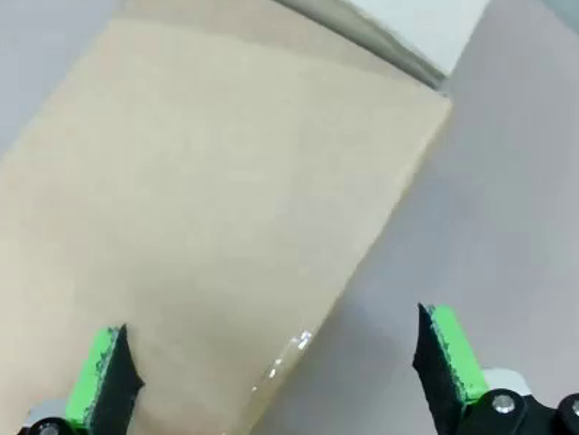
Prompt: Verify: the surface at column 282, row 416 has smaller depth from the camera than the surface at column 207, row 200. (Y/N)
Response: N

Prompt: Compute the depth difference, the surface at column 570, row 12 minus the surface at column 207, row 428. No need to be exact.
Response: ~41 inches

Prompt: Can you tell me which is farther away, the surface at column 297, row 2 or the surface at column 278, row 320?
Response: The surface at column 297, row 2

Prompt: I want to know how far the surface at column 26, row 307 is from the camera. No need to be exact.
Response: ~6 inches

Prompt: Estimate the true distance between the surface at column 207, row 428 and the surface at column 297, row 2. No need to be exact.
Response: ~6 inches

